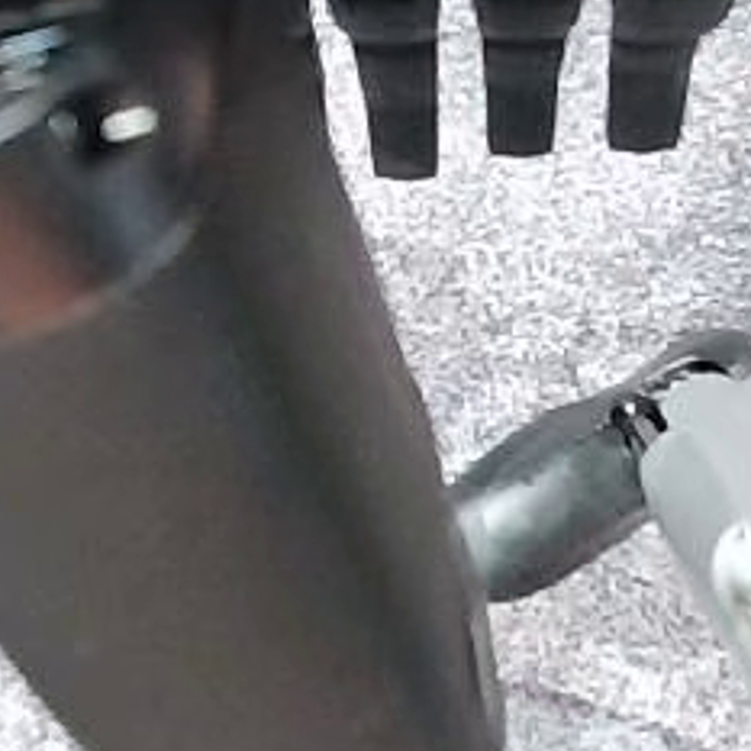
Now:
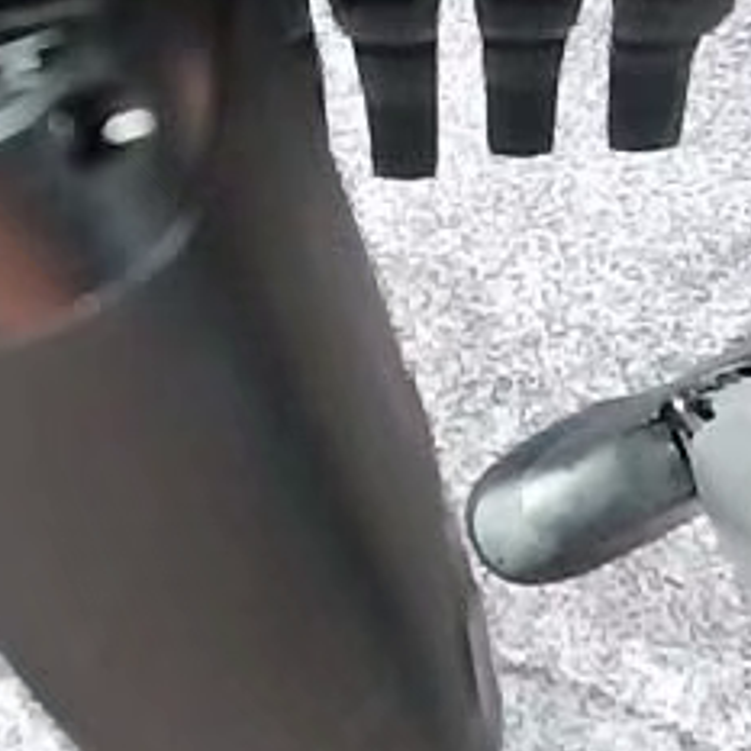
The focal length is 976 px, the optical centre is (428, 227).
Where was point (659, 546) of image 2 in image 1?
[625, 547]
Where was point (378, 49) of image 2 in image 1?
on the gripper
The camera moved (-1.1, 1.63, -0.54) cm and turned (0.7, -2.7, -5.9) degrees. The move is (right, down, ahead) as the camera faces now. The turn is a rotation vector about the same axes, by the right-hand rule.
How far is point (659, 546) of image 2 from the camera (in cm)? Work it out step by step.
In image 1: (625, 547)
Lens distortion: small
Corrected for the turn = (625, 547) rotated by (-0.7, 2.7, 5.9) degrees = (639, 585)
Shift in y = 585 − 546 = 39 px
Pixels from centre = 585 − 227 = 358 px
Depth = (focal length × move down − pixels from centre × move ahead) / shift = (976 × 1.63 − 358 × (-0.54)) / 39 = (1590.88 − (-193.32)) / 39 = 1784.2 / 39 = 45.7 cm
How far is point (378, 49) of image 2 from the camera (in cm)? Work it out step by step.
In image 1: it moves with the camera, so can't triangulate
Depth by eye ≈ 14.2 cm
